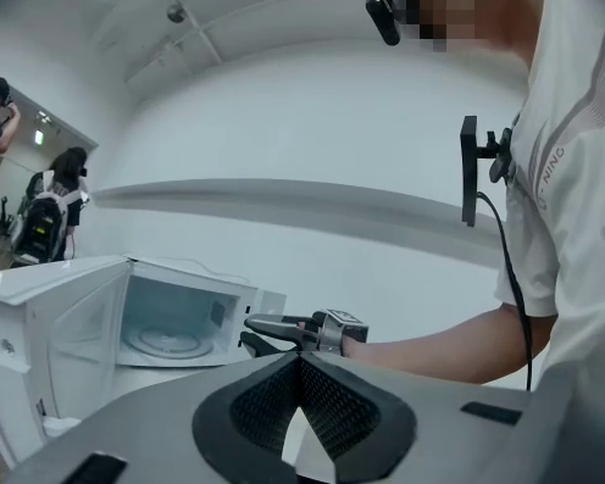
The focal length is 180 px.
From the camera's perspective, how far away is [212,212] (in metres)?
1.048

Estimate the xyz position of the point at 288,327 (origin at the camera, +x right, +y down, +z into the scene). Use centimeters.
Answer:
(-2.0, 12.0, 24.1)

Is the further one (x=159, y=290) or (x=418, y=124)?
(x=418, y=124)

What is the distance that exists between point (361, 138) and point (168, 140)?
141.9 cm

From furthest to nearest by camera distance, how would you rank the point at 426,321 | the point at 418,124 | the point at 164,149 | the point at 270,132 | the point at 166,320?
the point at 164,149, the point at 270,132, the point at 418,124, the point at 426,321, the point at 166,320

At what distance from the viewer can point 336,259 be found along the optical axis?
80.7cm

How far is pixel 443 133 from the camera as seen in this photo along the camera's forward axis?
708 millimetres

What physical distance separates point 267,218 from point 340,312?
72.5 cm

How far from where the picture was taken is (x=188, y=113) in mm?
1248

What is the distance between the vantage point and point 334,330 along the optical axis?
9.21 inches

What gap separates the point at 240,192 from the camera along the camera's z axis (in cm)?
100.4

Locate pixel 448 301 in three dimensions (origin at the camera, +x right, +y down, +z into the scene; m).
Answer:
(0.629, 0.240, 0.645)

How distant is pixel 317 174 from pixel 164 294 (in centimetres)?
73.5

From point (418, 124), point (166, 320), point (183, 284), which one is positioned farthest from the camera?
point (418, 124)

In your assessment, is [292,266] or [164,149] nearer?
[292,266]

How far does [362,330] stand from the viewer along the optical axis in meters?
0.264

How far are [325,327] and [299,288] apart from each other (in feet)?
1.887

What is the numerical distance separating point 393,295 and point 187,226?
123.1 cm

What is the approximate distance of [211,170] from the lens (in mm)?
930

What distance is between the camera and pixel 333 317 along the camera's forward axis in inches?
10.42

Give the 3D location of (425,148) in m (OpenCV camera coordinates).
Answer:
(0.539, -0.428, 0.701)

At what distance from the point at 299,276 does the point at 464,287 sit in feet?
2.452

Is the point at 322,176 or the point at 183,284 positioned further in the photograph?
the point at 322,176
